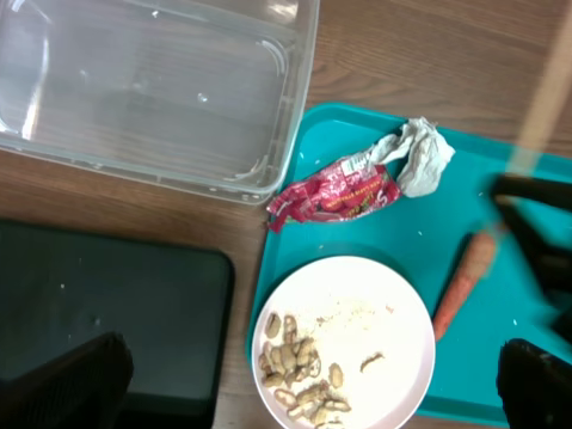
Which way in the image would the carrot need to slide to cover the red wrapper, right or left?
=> left
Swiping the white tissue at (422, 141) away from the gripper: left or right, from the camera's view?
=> right
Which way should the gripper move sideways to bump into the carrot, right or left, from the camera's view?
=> right
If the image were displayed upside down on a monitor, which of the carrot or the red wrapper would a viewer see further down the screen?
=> the red wrapper
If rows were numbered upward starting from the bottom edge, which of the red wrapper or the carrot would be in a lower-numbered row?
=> the carrot
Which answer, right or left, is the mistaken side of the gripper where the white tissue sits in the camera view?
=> left
